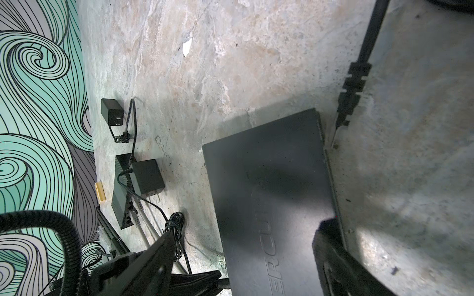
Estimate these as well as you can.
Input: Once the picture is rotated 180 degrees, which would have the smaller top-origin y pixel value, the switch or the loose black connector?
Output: the switch
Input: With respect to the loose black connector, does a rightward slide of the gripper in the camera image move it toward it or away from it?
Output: toward it
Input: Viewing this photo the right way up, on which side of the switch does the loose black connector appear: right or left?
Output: right
